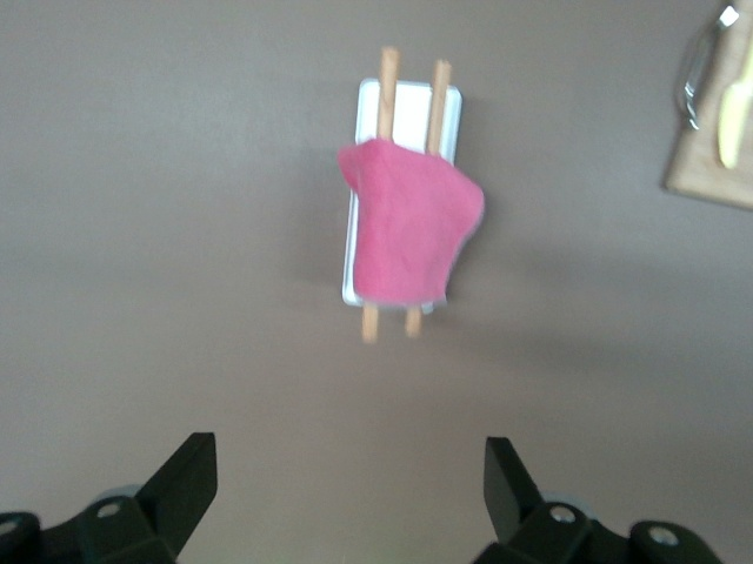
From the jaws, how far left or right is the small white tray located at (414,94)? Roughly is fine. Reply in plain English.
Should be 46 mm right.
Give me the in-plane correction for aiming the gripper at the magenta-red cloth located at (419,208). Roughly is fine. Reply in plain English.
I'd say 43 mm right and 109 mm up.
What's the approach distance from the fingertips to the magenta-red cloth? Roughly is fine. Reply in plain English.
Looks like 233 mm.
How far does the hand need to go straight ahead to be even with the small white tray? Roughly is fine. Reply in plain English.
338 mm.
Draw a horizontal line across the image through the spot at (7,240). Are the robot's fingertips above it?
No.
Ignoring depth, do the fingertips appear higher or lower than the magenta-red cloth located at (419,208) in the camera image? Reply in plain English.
In the camera image, the fingertips appear lower than the magenta-red cloth located at (419,208).
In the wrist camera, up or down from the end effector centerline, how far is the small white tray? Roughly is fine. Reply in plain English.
That's 237 mm up, gripper frame.
